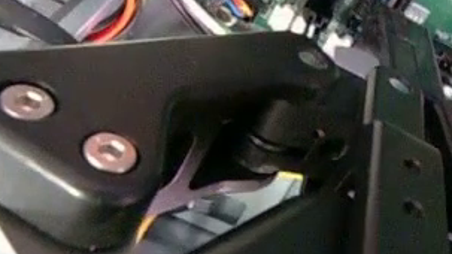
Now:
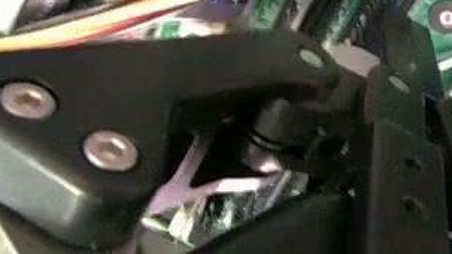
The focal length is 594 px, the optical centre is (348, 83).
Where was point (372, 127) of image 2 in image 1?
on the gripper
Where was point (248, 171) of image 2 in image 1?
on the gripper
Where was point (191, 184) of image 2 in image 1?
on the gripper
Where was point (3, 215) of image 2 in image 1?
on the gripper
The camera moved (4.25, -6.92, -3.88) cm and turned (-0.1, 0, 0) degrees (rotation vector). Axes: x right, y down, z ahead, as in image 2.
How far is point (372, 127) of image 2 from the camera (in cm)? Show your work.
Same point in image 1: it moves with the camera, so can't triangulate
Depth by eye ≈ 10.1 cm
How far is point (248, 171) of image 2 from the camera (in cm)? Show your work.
Same point in image 1: it moves with the camera, so can't triangulate
Depth by eye ≈ 11.2 cm
